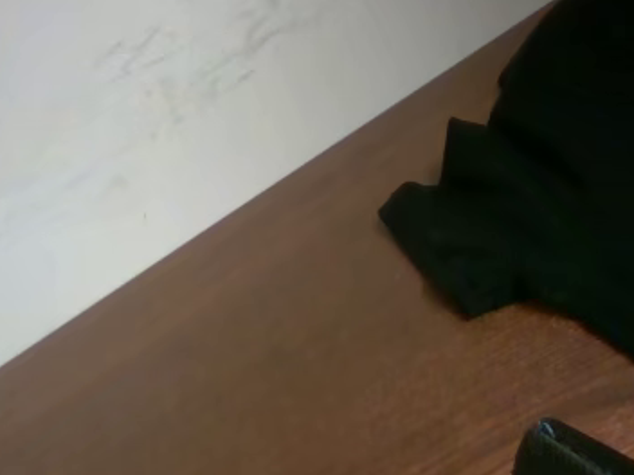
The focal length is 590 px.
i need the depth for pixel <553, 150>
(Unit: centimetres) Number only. 40.2
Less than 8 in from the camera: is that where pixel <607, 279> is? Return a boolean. false
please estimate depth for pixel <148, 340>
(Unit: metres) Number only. 0.505
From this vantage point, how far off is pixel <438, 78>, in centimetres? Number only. 62.9
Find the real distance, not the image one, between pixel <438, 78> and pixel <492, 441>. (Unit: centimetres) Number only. 44.0
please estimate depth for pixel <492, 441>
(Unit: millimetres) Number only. 278
